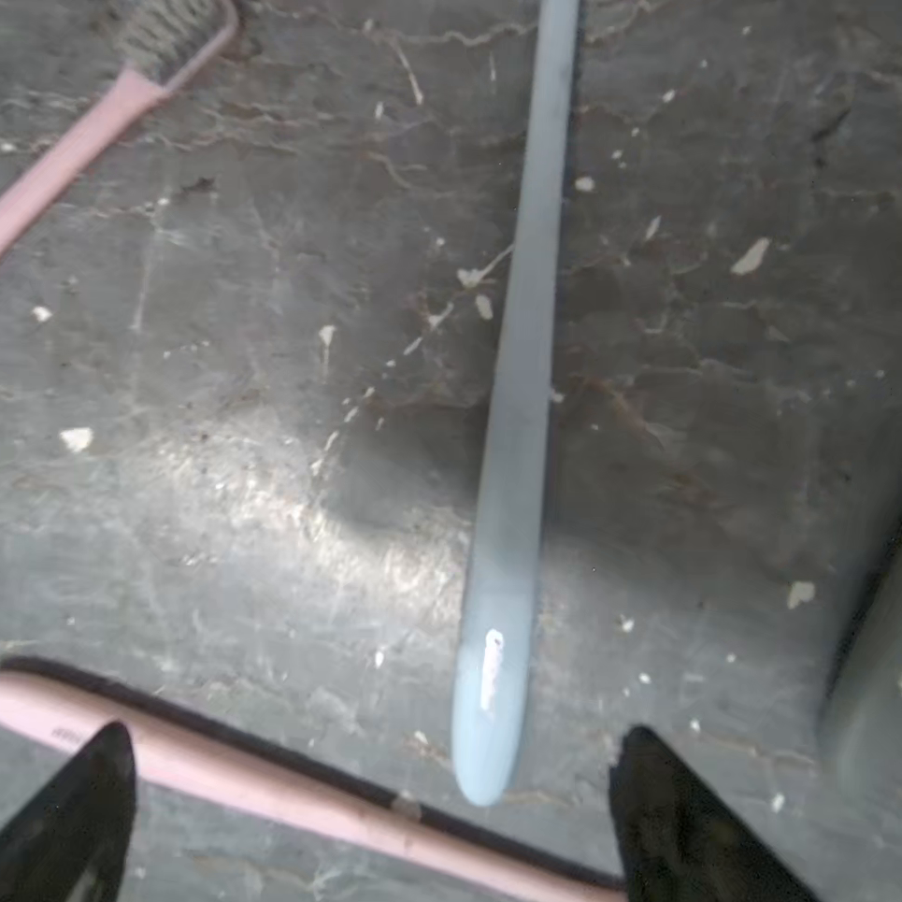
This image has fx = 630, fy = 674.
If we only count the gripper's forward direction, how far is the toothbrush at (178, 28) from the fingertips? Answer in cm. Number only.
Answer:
6.8
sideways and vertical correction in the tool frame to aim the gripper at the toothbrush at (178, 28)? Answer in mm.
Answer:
left: 39, up: 92
